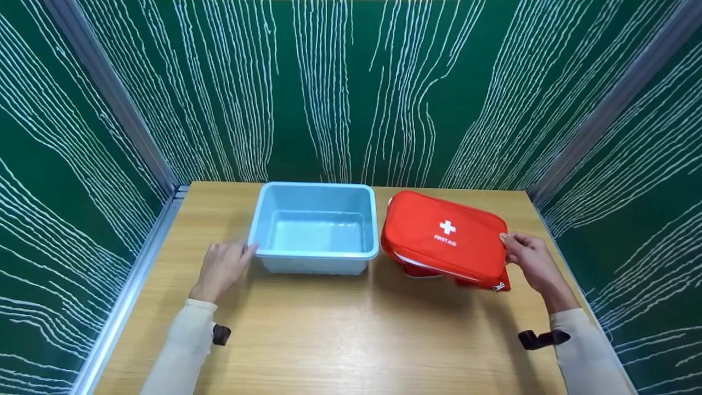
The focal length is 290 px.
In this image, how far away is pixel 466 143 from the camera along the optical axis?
817 millimetres

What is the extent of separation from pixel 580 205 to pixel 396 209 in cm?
59.1

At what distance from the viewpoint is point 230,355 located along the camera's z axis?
61.9cm

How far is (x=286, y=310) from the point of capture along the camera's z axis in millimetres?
683

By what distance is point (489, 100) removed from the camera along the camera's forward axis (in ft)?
2.328

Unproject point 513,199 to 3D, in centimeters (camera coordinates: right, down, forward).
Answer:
(55.5, -0.1, 91.2)

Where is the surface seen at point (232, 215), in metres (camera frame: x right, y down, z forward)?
(-0.306, 0.045, 0.846)

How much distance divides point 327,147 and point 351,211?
7.78 inches

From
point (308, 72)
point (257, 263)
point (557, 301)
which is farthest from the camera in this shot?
point (257, 263)

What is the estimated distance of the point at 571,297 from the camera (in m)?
0.474

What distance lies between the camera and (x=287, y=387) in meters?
0.586

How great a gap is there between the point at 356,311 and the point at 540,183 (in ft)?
2.374

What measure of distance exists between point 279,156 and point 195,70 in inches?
11.91

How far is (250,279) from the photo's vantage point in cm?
73.5

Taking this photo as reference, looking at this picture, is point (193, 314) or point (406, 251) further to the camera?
point (406, 251)

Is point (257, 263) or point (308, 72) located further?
point (257, 263)

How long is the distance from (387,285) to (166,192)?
75.5 centimetres

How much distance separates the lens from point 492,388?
0.592m

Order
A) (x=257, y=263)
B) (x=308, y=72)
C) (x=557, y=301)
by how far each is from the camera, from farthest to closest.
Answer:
(x=257, y=263), (x=308, y=72), (x=557, y=301)

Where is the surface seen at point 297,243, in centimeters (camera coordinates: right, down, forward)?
(-11.0, 11.9, 80.1)

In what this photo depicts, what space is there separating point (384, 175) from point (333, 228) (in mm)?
240

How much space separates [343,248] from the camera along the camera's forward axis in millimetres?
797
